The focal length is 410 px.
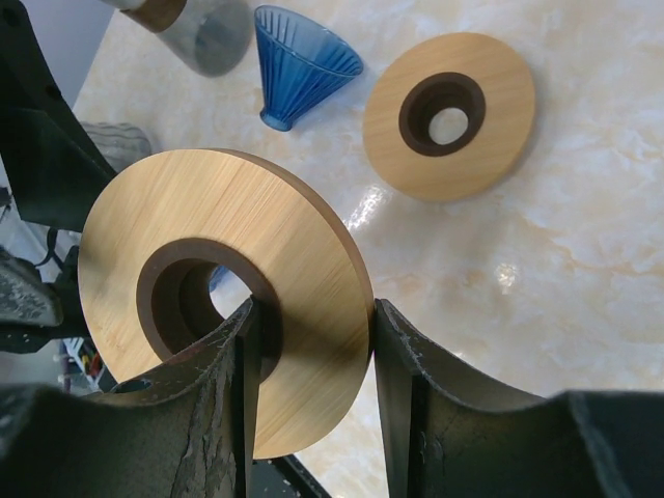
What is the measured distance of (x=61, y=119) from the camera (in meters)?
0.18

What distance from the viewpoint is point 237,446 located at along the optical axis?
9.6 cm

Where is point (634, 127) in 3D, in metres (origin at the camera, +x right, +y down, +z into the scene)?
(0.188, -0.078, 0.250)

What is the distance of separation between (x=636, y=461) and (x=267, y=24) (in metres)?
0.35

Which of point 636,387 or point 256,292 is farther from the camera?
point 636,387

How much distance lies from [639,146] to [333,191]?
0.705ft

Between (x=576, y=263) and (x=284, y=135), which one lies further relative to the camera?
(x=284, y=135)

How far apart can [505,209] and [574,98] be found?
0.08 metres

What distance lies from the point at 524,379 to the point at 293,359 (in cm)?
19.5

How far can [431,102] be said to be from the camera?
30.0 centimetres

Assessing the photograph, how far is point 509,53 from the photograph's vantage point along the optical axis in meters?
0.27

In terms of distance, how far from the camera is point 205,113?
0.44 m

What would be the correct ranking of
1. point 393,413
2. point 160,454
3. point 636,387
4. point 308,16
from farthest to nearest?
1. point 308,16
2. point 636,387
3. point 393,413
4. point 160,454

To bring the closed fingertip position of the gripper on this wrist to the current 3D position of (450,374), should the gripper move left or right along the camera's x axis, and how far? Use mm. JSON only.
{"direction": "right", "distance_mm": 28}

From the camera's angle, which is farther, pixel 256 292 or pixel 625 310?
pixel 625 310

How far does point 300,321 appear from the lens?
13.4cm

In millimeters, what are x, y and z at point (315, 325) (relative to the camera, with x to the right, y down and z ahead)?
(-5, 24, 133)

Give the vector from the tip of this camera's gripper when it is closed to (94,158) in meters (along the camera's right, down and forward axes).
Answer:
(-0.104, -0.063, 0.034)

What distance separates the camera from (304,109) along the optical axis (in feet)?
1.16

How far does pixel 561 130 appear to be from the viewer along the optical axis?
0.27 meters

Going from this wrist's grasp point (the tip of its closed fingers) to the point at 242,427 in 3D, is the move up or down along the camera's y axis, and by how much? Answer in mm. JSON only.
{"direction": "down", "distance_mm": 24}

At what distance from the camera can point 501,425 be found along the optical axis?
1.78 inches

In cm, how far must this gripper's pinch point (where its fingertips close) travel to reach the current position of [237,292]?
25.9

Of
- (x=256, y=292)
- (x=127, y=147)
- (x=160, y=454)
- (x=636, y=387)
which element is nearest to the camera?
(x=160, y=454)

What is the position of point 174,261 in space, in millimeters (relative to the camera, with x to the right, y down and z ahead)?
(-56, 3, 144)

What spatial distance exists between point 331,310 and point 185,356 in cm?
5.2

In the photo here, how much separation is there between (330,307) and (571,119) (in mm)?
235
